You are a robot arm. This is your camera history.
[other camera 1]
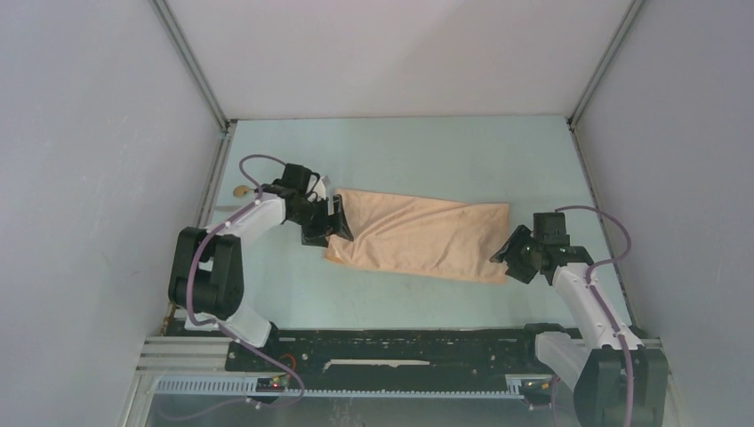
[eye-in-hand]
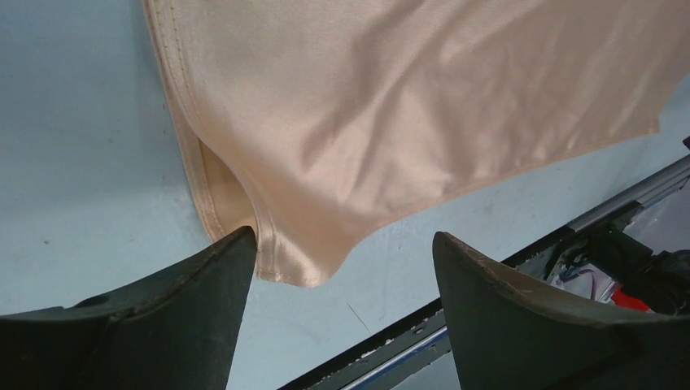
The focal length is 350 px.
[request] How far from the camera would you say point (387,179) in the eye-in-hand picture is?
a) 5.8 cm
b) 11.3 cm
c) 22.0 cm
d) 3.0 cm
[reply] c
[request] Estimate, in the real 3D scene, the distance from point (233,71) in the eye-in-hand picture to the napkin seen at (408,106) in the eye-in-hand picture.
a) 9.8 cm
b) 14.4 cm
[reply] a
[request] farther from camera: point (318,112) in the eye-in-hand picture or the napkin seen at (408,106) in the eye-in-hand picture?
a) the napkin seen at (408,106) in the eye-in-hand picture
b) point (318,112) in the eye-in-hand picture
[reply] a
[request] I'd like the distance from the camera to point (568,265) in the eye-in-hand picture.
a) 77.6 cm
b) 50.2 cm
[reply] b
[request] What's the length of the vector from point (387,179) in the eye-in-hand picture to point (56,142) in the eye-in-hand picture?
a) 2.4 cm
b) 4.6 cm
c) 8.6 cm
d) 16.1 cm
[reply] d
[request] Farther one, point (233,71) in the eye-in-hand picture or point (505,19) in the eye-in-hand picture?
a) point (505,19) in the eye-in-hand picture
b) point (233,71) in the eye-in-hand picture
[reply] a
